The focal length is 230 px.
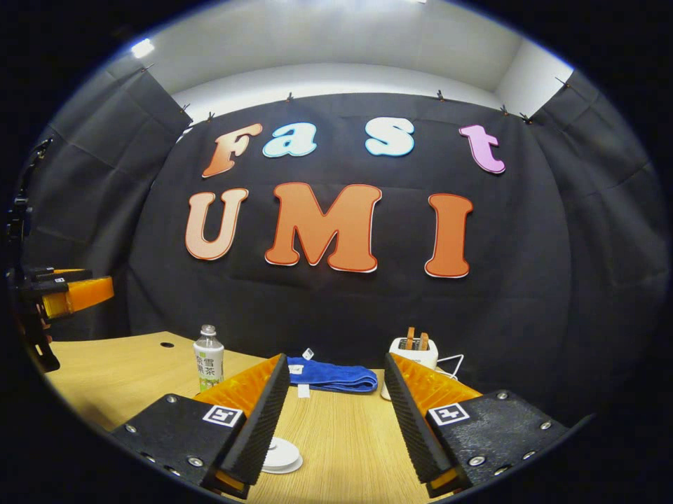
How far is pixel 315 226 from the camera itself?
27.45 inches

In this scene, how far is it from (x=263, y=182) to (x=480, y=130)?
972 millimetres

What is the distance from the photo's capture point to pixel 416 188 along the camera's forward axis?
26.45 inches

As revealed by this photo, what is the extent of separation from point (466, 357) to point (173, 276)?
1126 millimetres

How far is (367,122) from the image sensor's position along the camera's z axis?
31.02 inches

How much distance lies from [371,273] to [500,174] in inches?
26.14

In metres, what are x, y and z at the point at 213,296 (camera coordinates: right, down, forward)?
(-0.444, 0.179, 0.707)

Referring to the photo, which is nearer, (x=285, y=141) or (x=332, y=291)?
(x=332, y=291)

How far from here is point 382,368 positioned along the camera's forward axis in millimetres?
622

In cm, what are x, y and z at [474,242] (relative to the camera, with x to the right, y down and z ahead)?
(43.0, -3.6, 60.2)

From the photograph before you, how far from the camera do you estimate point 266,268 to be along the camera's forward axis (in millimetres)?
700

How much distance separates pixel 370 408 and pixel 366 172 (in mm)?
789

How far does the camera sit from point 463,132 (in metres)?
0.707

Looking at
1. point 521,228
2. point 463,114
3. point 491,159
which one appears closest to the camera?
point 521,228

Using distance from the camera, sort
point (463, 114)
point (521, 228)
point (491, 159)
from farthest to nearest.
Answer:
point (463, 114), point (491, 159), point (521, 228)

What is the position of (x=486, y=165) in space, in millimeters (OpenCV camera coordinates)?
(573, -380, 654)

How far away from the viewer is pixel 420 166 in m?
0.691

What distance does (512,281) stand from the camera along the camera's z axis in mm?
556

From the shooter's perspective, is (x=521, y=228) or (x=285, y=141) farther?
(x=285, y=141)

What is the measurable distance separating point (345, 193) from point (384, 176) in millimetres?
151

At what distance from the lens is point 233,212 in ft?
2.474

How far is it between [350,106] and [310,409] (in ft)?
4.154

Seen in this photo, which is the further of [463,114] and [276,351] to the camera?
[463,114]
